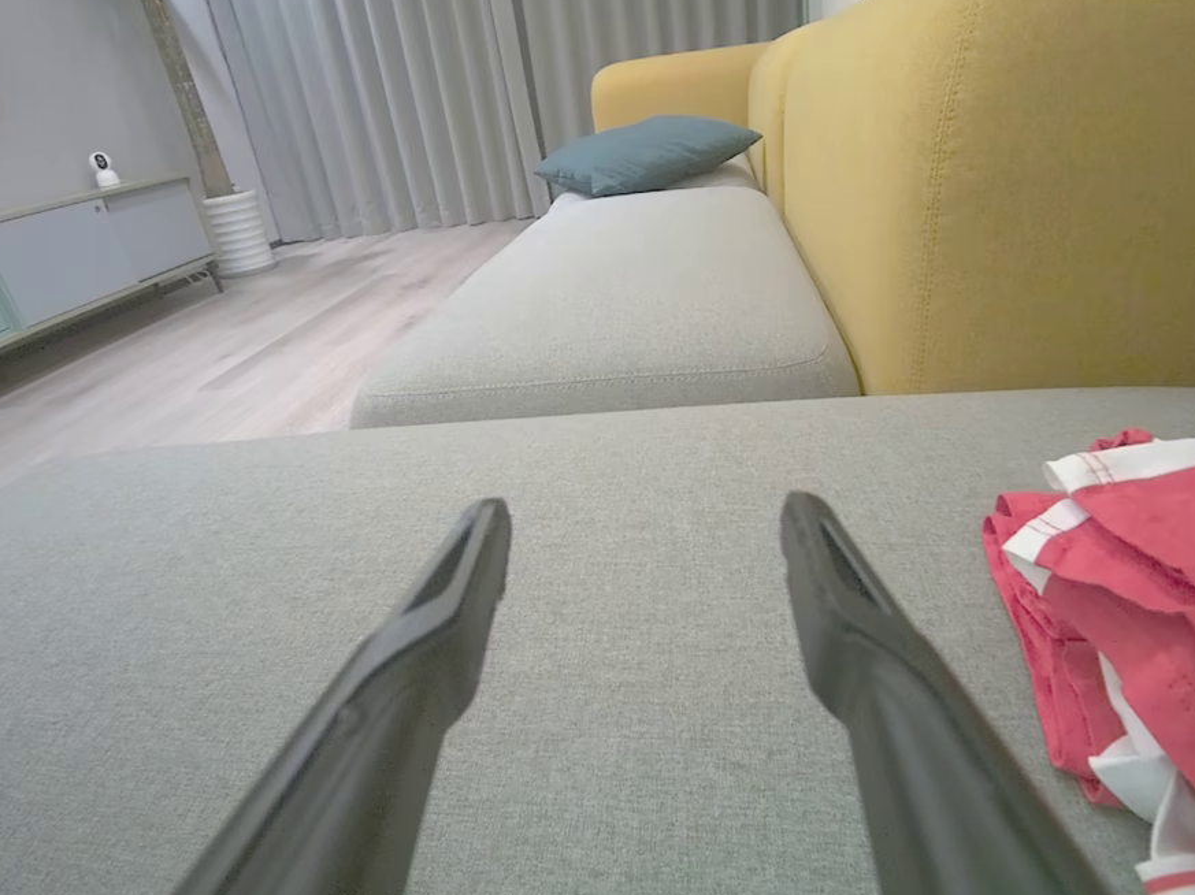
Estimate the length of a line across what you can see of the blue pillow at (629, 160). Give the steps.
True size ≈ 53.1 cm
Opposite edges: (551, 183), (745, 127)
Size in pixels = √((745 − 551)² + (183 − 127)²) = 202 px
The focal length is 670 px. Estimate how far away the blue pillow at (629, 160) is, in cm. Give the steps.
Depth = focal length × true size / size in pixels = 670 × 53.1 / 202 = 176.1 cm
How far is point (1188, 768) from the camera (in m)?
0.17
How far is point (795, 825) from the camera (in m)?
0.22
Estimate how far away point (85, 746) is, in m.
0.28
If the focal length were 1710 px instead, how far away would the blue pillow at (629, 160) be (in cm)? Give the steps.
Depth = focal length × true size / size in pixels = 1710 × 53.1 / 202 = 449.5 cm
